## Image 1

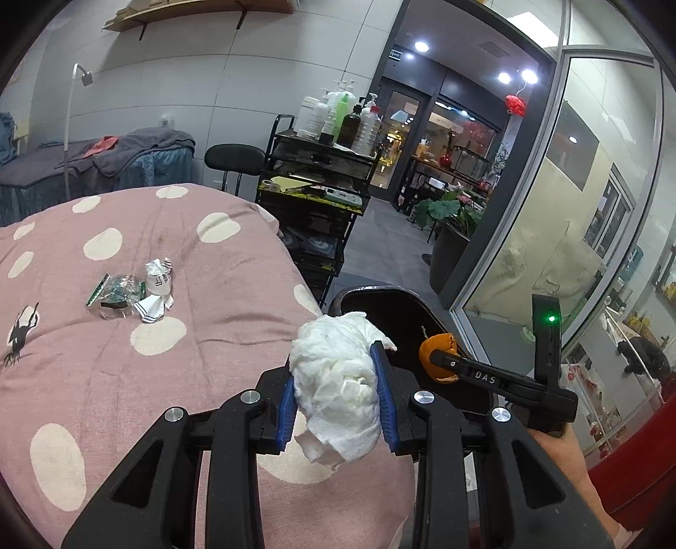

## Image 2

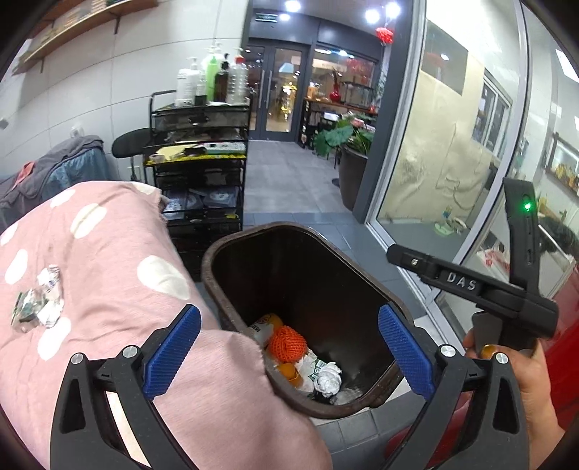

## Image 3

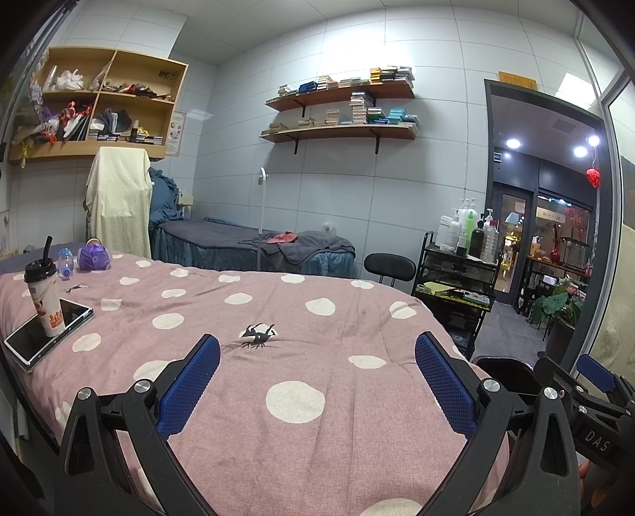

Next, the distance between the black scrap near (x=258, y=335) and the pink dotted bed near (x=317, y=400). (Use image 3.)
184 mm.
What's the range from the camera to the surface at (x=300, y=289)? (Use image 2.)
457 mm.
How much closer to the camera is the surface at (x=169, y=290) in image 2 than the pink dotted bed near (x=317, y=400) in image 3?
54 mm.
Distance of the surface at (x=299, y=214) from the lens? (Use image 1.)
880 mm.
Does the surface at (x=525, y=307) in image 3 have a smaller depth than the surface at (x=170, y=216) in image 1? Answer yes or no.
No.
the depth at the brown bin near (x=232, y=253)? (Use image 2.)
348 mm.
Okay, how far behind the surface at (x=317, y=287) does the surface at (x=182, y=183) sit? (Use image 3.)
1940 mm.
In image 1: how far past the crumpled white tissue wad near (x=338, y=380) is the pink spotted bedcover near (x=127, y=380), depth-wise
61 mm.
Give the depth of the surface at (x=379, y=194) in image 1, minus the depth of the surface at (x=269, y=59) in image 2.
1290 mm.
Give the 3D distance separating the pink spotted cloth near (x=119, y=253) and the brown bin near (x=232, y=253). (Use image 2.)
179 mm.
